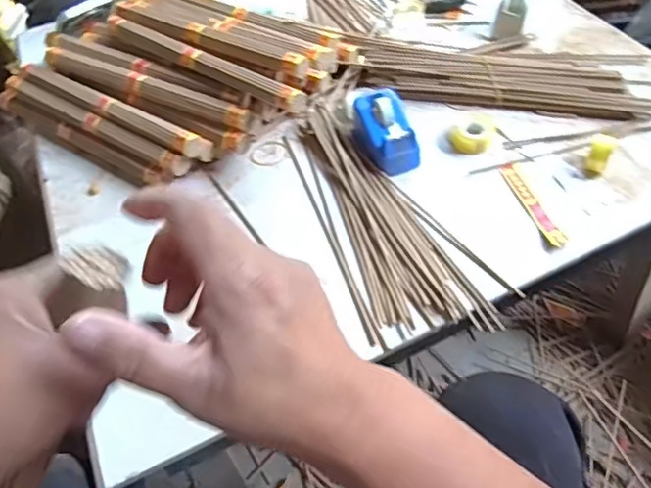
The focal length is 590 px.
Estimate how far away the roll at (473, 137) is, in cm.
70.1
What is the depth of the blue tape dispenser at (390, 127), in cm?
68.3
